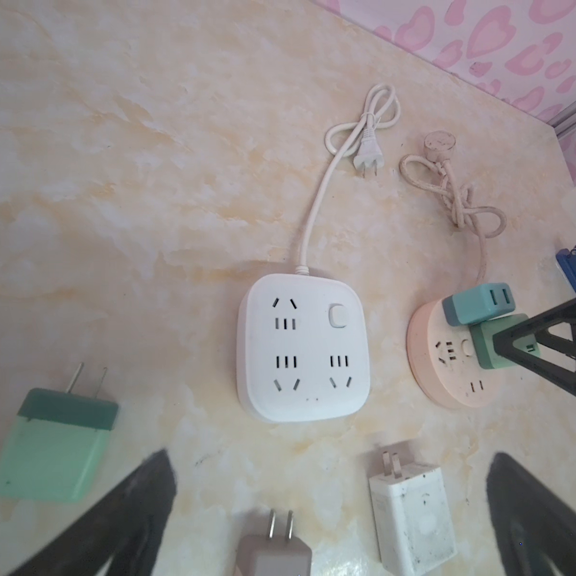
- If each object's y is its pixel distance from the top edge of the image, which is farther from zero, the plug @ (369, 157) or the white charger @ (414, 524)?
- the white charger
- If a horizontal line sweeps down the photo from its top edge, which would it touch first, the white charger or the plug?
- the plug
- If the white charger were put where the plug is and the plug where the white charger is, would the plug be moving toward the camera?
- yes
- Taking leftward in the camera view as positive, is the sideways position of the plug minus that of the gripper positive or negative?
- negative
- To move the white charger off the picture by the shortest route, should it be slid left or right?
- right
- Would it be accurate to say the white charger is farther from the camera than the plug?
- no
